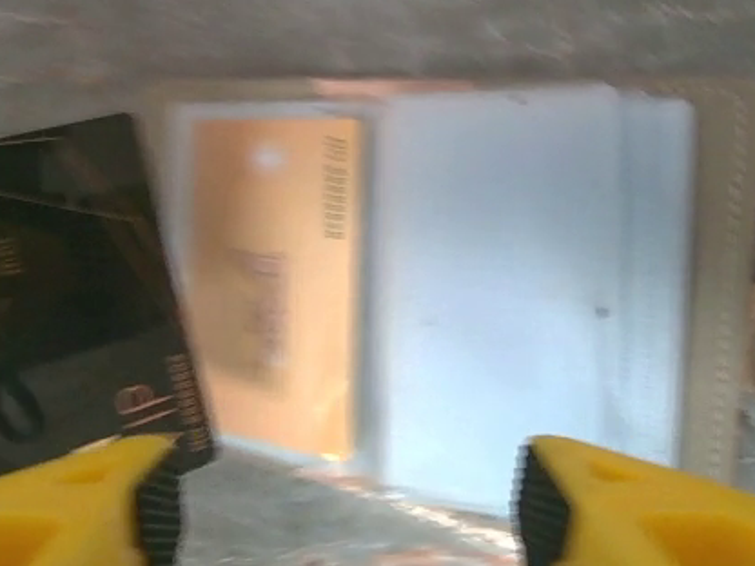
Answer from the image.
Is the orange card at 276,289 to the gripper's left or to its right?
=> Left
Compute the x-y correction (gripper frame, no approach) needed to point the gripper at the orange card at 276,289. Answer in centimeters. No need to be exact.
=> 2 centimeters to the left, 3 centimeters down
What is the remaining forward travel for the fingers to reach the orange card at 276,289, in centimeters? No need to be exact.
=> 9 centimeters
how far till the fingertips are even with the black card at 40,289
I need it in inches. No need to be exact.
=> 2 inches
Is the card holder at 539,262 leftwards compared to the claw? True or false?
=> False
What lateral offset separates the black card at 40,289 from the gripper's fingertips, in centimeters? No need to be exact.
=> 6 centimeters to the left
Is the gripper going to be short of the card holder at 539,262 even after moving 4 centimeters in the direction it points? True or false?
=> True
